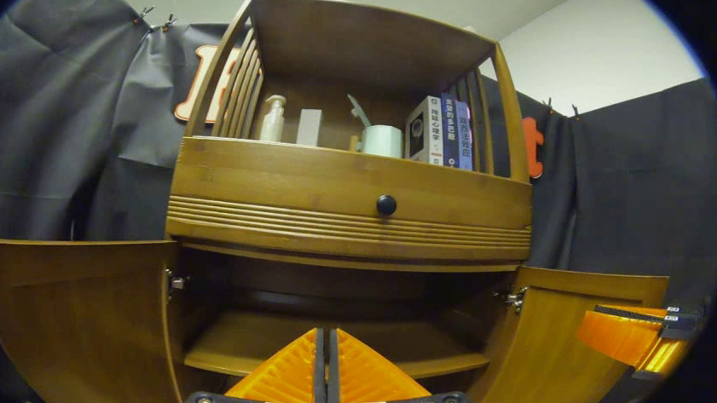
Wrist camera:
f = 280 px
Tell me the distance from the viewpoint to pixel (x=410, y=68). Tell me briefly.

The camera sees pixel (x=410, y=68) at a depth of 66.9 cm.

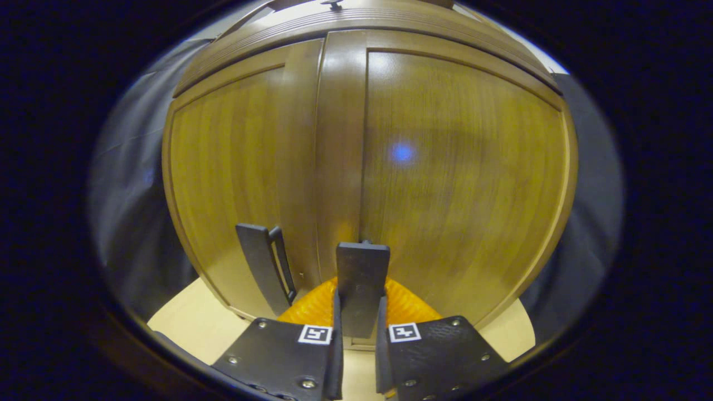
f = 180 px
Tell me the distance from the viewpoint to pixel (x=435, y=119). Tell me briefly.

The camera sees pixel (x=435, y=119) at a depth of 10.1 cm.

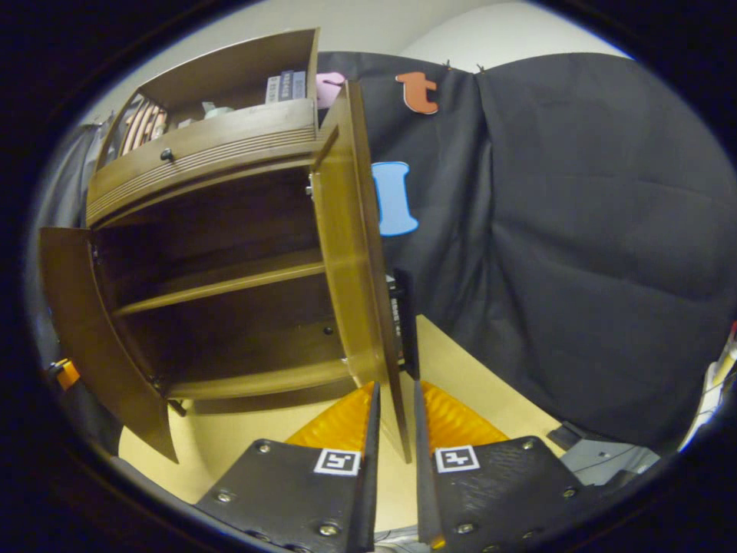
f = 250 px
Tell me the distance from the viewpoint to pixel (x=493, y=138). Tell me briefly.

The camera sees pixel (x=493, y=138) at a depth of 78.8 cm.

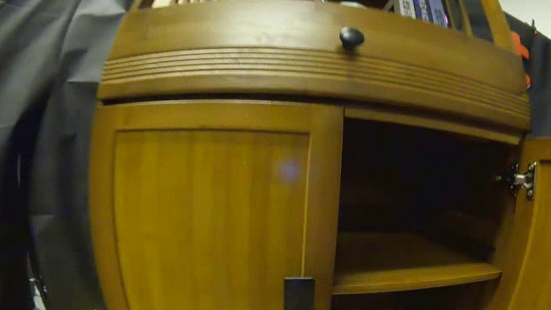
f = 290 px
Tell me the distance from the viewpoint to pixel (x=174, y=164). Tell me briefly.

The camera sees pixel (x=174, y=164) at a depth of 27.1 cm.

